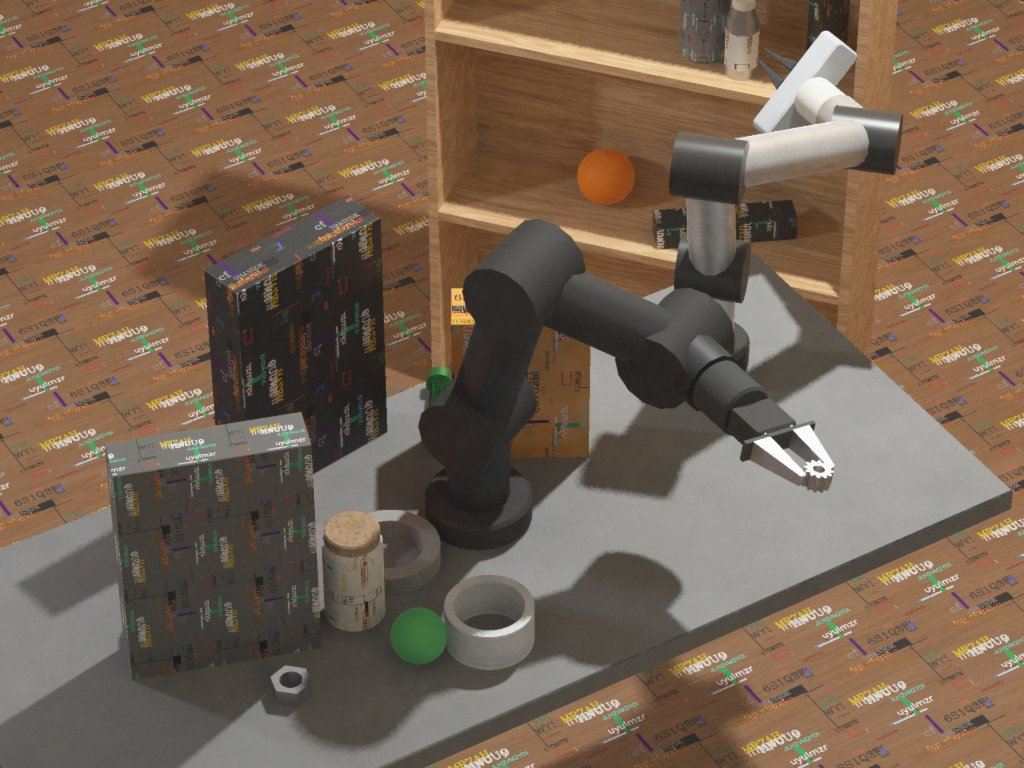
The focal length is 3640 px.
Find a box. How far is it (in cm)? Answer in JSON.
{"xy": [215, 544], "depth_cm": 373.0}
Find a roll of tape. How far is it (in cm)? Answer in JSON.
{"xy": [492, 642], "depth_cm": 380.9}
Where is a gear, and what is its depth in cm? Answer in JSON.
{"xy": [818, 476], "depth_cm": 368.2}
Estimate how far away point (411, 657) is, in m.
3.812
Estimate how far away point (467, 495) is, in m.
3.956
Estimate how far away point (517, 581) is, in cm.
386.9
